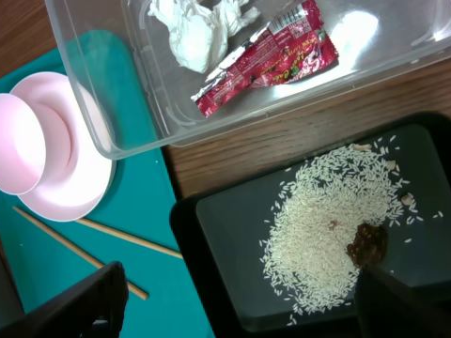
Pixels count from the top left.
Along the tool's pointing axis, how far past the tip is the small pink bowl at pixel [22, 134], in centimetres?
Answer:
31.3 cm
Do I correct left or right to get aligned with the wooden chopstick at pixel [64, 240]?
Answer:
Left
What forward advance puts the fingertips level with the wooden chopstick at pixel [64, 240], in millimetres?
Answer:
264 mm
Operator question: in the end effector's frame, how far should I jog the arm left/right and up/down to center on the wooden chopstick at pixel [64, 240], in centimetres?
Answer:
24.3 cm left / 19.3 cm down
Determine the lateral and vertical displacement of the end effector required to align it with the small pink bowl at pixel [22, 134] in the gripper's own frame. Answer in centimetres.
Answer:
29.4 cm left / 5.6 cm down
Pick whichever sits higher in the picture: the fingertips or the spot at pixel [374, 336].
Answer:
The fingertips
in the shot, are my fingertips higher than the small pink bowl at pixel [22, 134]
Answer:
No
